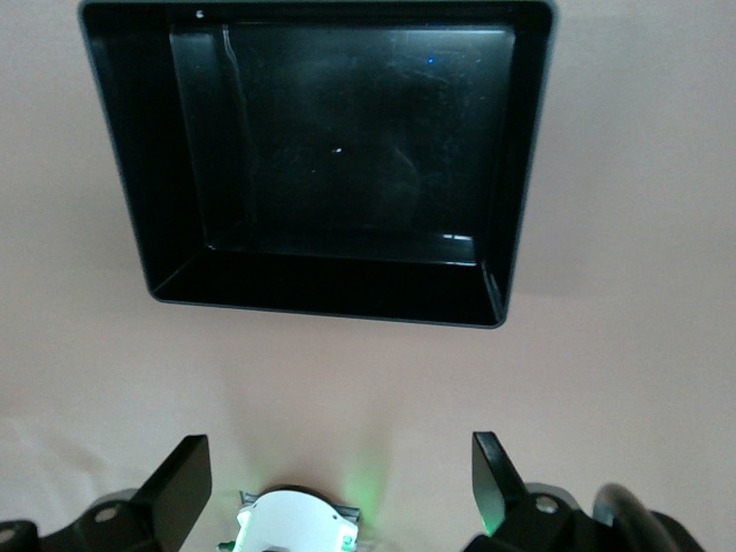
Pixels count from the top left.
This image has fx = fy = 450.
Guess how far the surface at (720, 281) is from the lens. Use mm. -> 436 mm
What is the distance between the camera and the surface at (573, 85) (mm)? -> 377 mm
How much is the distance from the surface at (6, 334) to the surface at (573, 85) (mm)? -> 752 mm
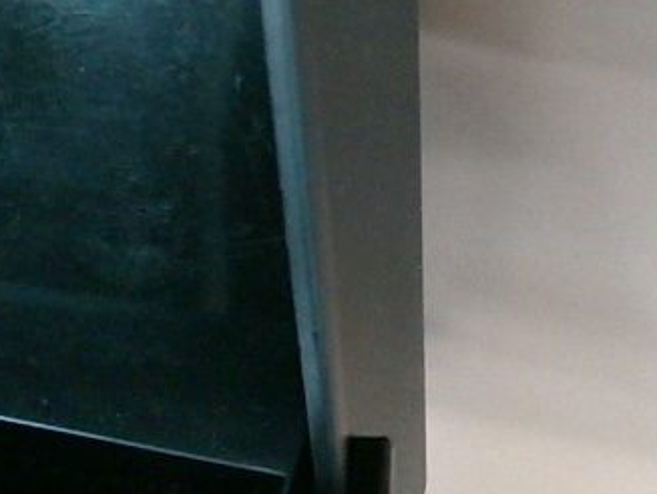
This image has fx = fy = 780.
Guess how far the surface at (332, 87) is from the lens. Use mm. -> 128 mm
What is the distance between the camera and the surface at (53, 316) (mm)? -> 312 mm
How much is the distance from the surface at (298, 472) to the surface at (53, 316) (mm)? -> 194 mm
